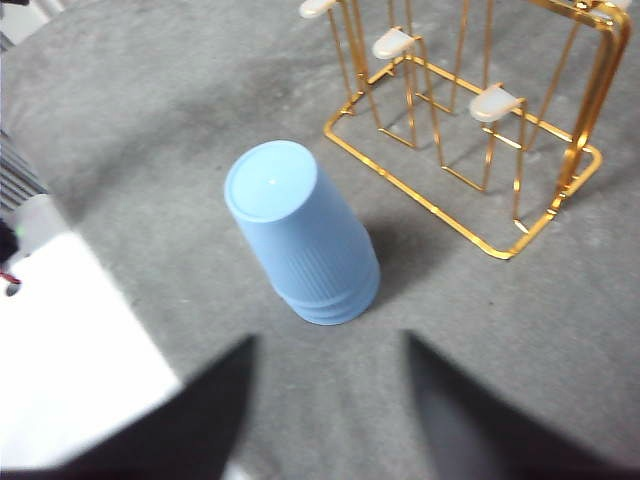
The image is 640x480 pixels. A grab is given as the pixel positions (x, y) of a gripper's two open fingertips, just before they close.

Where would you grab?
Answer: [[234, 251], [351, 182]]

